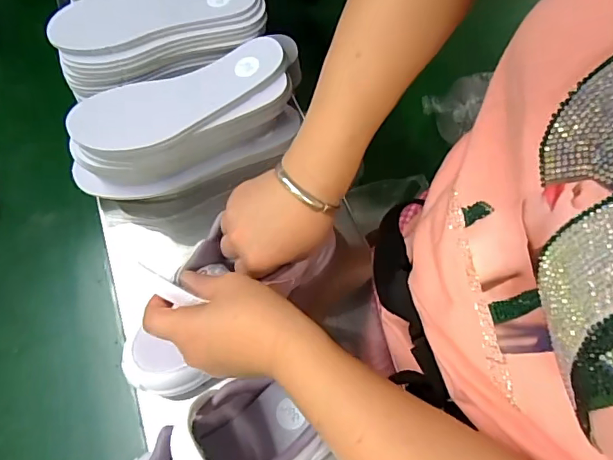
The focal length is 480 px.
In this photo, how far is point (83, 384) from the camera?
0.435 meters

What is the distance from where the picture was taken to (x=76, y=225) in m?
0.488

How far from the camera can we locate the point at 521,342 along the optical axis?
249 mm

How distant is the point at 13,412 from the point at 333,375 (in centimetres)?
32.7

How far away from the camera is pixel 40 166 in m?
0.518

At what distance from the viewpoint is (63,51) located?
0.401 meters

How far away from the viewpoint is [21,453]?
41.4cm

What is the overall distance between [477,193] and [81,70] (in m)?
0.351

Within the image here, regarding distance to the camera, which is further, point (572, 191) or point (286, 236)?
point (286, 236)

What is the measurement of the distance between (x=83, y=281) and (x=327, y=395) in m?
0.310

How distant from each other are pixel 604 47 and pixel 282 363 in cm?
21.6

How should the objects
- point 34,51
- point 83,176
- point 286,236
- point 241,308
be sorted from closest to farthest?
point 241,308
point 286,236
point 83,176
point 34,51

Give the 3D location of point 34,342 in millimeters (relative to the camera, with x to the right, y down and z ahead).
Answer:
(-257, 104, 449)

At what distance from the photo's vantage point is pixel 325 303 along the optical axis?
540 mm

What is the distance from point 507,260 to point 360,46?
153 millimetres

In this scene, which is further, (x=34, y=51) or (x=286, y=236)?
(x=34, y=51)

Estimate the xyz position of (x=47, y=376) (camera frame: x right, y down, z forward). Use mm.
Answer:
(-237, 132, 438)

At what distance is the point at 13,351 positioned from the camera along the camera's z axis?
17.54 inches

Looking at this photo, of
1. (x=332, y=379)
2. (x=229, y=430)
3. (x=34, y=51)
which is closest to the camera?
(x=332, y=379)

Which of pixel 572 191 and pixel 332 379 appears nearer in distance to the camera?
pixel 572 191

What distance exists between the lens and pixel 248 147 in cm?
46.8

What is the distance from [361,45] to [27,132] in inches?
17.13

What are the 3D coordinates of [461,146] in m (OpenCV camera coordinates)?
(0.106, -0.058, 0.333)
